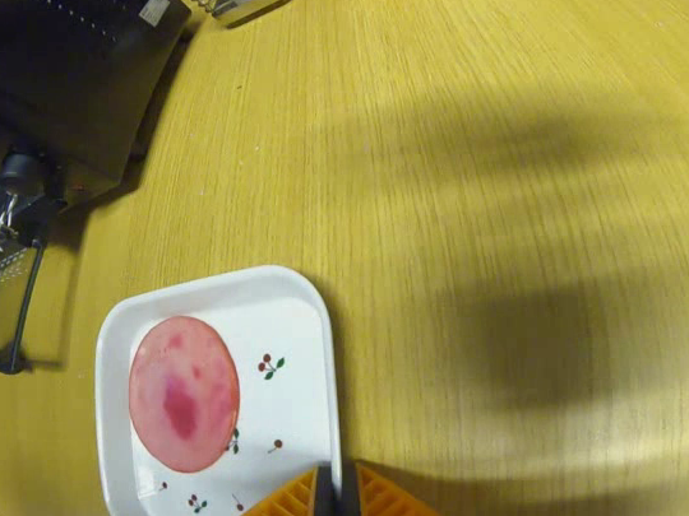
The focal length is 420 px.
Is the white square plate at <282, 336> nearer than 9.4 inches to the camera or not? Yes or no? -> yes
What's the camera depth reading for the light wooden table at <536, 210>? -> 6 inches
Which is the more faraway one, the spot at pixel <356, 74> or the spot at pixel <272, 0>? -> the spot at pixel <272, 0>
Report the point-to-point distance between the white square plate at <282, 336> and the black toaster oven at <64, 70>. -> 10 inches
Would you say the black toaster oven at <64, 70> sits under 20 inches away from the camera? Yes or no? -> yes
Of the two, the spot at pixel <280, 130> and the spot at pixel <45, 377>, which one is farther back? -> the spot at pixel <45, 377>
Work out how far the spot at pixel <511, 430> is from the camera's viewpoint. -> 5 inches
